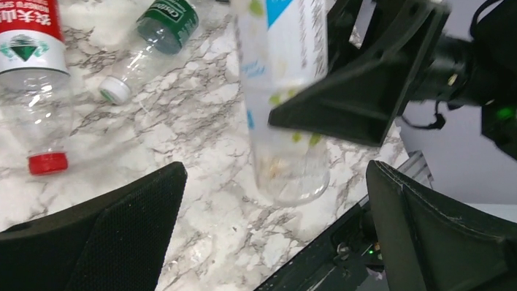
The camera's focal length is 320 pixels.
Input: In the camera's view, which direction should the gripper travel to get farther from the bottle at 168,22, right or left?
Output: right
Input: Between the red cap at 47,164 and the bottle at 168,22, which has the larger pixel column number, counting from the image's left edge: the red cap at 47,164 or the bottle at 168,22?
Output: the bottle
Input: If the red cap at 47,164 must leave the photo by the nearest side, which way does it travel, right or left?
Output: left
